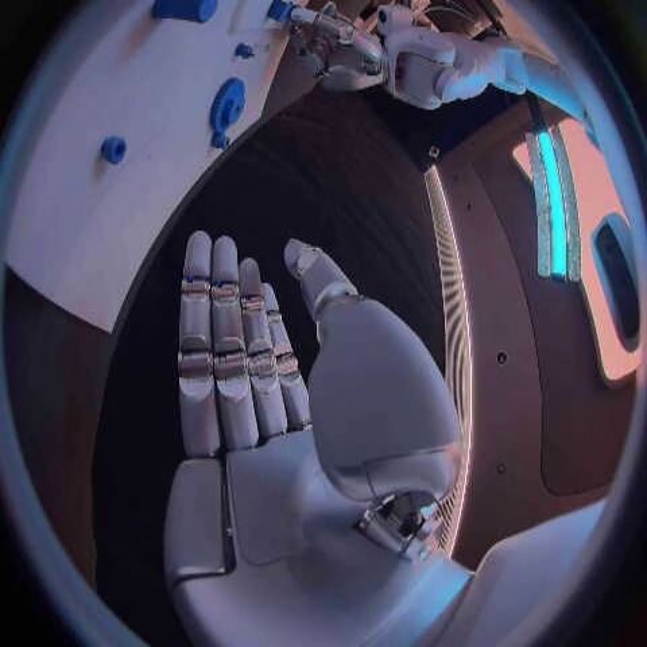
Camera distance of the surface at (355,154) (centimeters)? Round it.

114 centimeters.

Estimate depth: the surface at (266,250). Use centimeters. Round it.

65 centimeters.

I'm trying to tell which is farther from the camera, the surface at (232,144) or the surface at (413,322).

The surface at (413,322).

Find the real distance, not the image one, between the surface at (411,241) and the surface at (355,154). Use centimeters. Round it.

71 centimeters.

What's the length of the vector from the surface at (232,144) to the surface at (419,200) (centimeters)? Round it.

210 centimeters.

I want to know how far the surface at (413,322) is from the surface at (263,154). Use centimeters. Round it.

116 centimeters.

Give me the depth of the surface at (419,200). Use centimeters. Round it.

167 centimeters.

